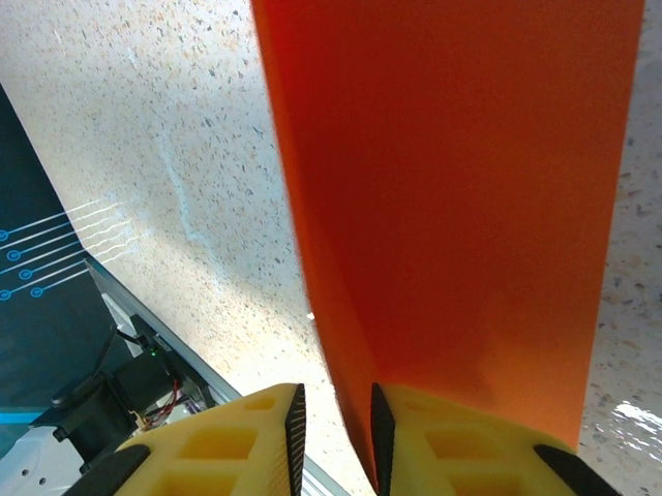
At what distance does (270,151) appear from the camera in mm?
167

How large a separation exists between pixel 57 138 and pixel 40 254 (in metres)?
0.309

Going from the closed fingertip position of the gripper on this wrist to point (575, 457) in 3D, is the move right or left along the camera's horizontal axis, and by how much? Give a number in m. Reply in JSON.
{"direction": "right", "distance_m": 0.034}

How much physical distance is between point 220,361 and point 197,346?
5.4 centimetres

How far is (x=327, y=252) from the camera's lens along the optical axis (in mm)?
167

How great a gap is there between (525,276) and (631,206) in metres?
0.030

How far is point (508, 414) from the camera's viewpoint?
0.443 ft

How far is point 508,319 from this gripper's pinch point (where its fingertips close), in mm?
58

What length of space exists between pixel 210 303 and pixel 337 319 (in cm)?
16.2

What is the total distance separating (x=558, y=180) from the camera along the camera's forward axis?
9.1 centimetres

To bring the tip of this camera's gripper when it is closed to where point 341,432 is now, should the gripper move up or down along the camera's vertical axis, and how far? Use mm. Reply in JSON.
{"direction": "down", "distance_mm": 76}

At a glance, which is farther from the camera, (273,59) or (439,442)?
(273,59)

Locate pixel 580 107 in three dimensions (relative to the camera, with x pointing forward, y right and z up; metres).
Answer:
(0.082, 0.051, 0.030)

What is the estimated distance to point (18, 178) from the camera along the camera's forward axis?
596mm

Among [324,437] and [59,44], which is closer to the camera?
[324,437]

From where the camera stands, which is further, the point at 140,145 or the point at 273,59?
the point at 140,145

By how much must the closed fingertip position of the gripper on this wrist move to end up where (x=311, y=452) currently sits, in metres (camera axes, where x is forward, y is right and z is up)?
(0.211, -0.017, -0.117)

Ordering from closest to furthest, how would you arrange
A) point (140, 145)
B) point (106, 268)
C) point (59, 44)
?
point (140, 145) < point (59, 44) < point (106, 268)

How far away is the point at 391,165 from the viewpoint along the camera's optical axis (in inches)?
4.82

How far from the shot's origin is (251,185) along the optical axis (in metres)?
0.191

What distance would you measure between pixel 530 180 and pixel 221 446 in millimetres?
88

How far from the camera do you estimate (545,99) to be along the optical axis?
0.282ft

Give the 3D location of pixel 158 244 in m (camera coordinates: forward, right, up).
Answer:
(0.343, -0.148, 0.007)

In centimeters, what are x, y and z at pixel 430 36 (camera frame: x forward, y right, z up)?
(9.7, 2.4, 5.2)

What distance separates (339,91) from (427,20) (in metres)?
0.036

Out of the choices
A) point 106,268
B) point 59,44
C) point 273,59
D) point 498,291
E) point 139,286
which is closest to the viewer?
point 498,291

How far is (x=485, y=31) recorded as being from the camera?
88 millimetres
